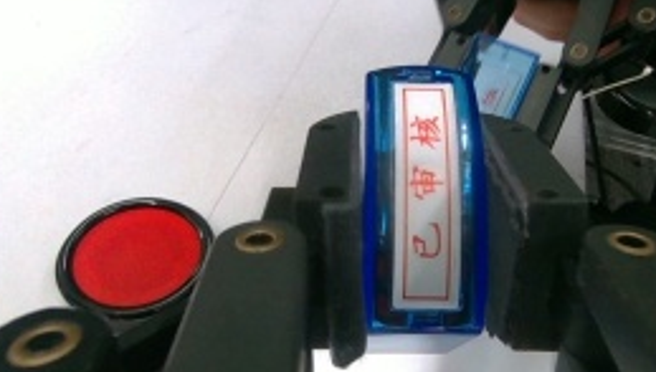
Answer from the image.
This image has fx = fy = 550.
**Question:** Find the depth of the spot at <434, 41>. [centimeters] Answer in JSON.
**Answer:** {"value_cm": 42.0}

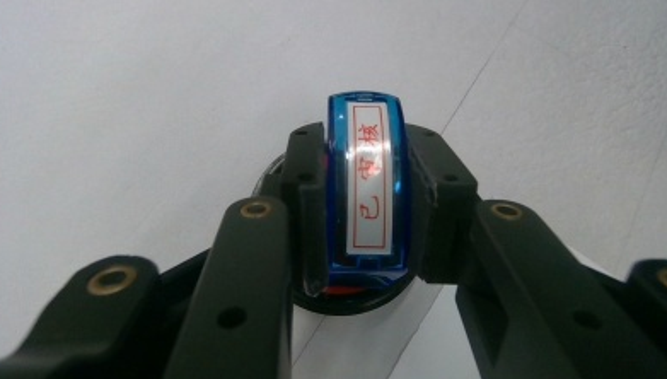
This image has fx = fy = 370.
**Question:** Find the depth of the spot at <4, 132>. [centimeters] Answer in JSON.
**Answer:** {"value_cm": 15.5}

